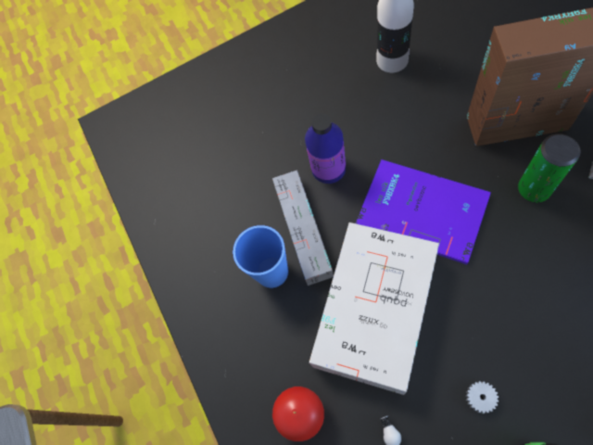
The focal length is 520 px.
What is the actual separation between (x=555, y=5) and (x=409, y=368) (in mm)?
761

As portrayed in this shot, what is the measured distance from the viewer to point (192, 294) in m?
0.873

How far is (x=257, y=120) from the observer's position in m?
0.988

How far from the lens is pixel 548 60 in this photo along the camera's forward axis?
2.332 ft

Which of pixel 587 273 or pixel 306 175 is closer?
pixel 587 273

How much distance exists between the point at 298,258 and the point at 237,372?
0.203 meters

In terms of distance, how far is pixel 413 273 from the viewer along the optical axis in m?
0.776

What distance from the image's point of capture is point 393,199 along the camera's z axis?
0.878 m

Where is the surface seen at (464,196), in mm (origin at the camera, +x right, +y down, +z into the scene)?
(281, -44, 864)

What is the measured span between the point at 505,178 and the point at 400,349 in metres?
0.357

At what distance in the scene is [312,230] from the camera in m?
0.849

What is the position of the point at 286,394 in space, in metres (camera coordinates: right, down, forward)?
(-0.014, 0.245, 0.737)

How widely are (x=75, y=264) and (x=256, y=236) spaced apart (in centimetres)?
104.6

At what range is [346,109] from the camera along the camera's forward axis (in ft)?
3.185

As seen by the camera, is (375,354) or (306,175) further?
(306,175)

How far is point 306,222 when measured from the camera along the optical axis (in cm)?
85.5

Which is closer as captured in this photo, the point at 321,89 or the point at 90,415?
the point at 321,89
